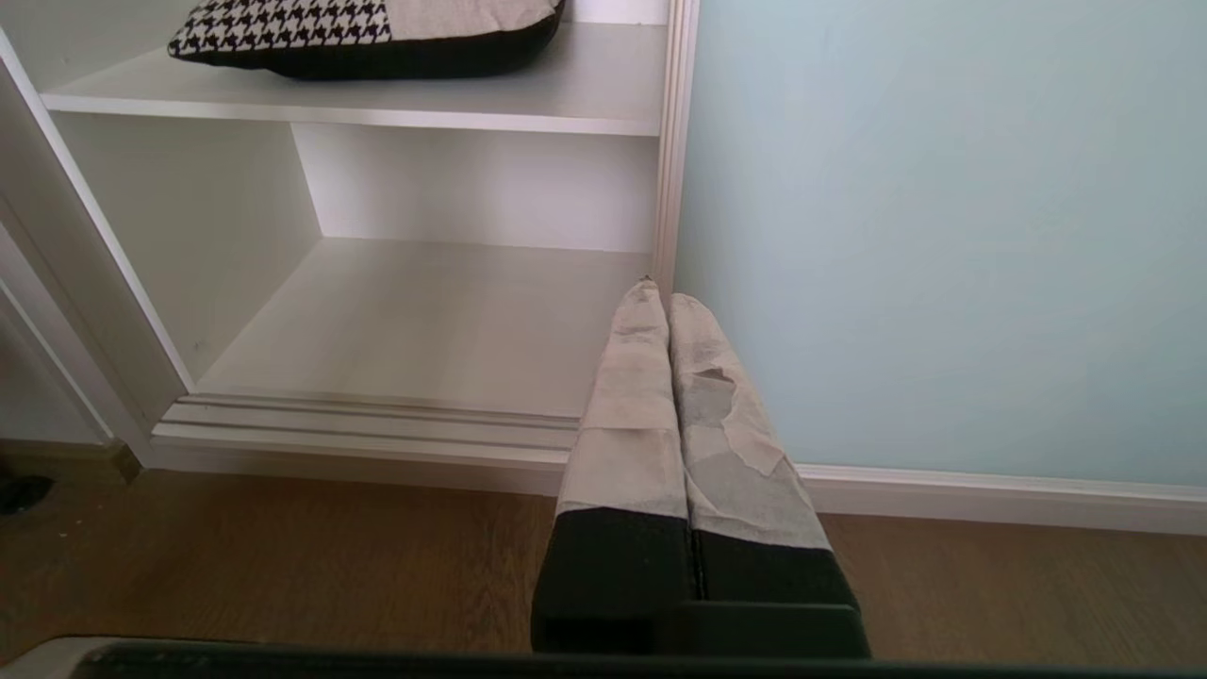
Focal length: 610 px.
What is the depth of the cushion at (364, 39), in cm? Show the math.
Physical span: about 41.2 cm
Edges: (171, 39), (550, 39)
Span in the image = 550 - 171 = 379 px
Distance from the camera = focal length * physical span / span in the image = 610 * 41.2 / 379 = 66.3 cm
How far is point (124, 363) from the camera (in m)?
0.854
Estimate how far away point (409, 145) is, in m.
1.167
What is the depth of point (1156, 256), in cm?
61.2
